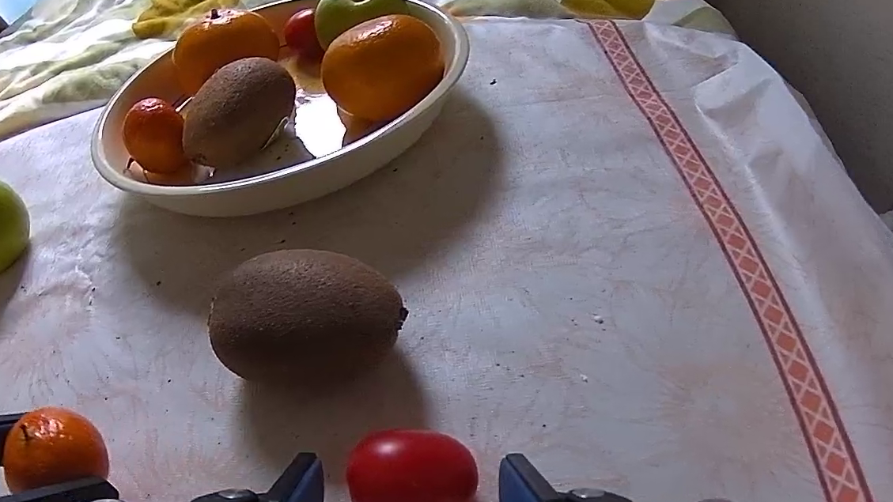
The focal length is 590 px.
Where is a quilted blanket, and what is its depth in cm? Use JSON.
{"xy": [3, 71], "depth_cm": 87.9}
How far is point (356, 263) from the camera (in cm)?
18.9
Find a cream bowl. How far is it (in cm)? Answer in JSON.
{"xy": [395, 139], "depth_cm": 23.7}
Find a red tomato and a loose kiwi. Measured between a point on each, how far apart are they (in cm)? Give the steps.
Red tomato: at (412, 492), depth ≈ 13.4 cm
Loose kiwi: at (305, 314), depth ≈ 17.7 cm
Offset across the image ≈ 5.3 cm
Depth offset = 17.7 − 13.4 = 4.3 cm
Total distance = √(offset across the image² + depth offset²) = √(5.3² + 4.3²) = 6.8 cm
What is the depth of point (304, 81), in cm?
31.3
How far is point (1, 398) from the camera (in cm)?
21.6
